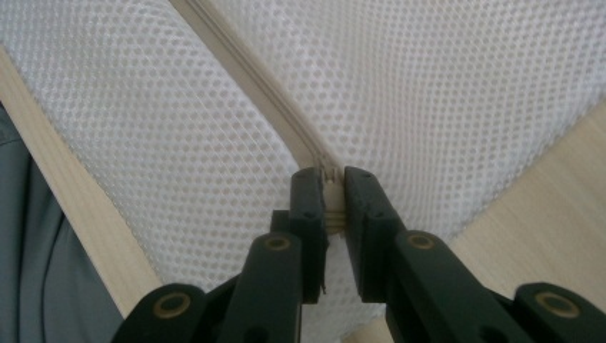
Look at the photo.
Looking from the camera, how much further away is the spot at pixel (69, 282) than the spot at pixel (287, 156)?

10.0 cm

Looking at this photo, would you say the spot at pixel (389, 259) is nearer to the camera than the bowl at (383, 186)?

No bowl in view

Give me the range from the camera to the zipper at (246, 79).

11.3 cm

